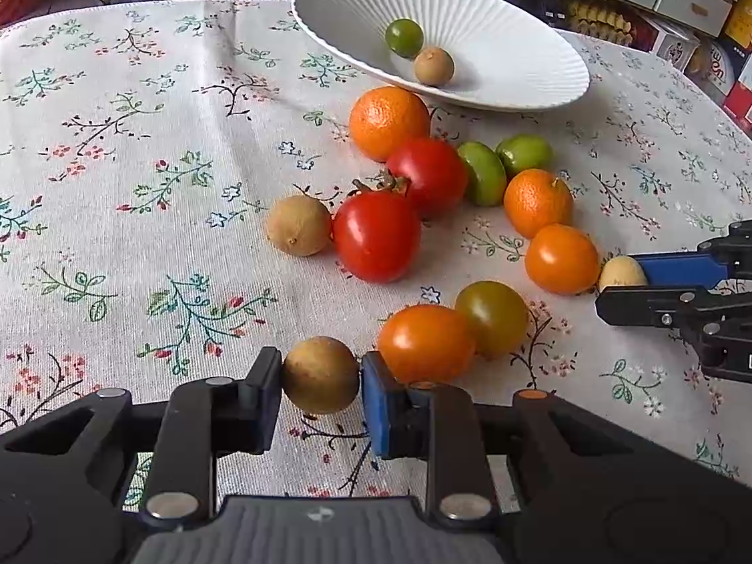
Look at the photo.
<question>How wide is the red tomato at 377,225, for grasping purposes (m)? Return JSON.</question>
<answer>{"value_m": 0.035}</answer>
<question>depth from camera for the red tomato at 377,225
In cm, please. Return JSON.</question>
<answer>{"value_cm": 19.1}</answer>
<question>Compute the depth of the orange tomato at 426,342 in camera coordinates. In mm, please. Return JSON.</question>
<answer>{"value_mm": 164}</answer>
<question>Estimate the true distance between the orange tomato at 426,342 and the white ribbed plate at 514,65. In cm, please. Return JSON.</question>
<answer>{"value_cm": 25.1}</answer>
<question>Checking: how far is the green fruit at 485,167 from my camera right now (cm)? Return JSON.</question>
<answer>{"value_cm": 23.7}</answer>
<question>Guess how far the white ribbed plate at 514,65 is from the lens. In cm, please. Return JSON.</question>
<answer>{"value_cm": 32.4}</answer>
